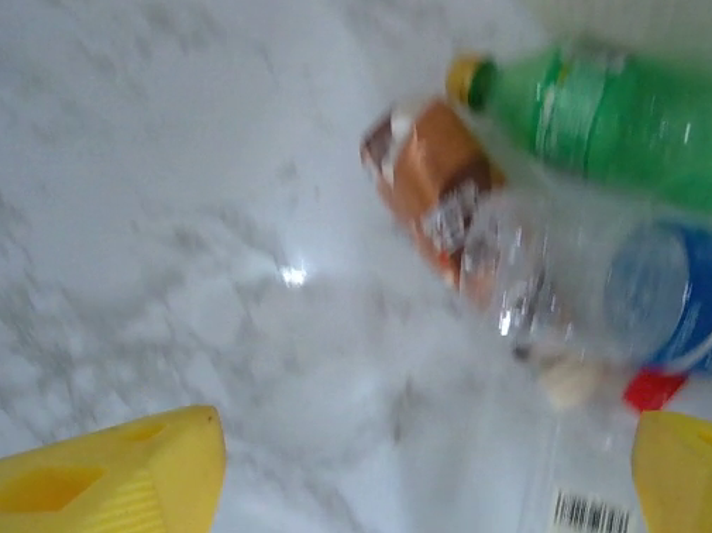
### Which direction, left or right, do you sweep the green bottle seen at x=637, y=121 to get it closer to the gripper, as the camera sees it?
Left

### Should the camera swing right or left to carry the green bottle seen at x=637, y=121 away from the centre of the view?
Left

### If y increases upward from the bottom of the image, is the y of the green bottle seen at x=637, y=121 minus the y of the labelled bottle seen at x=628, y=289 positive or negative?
Positive

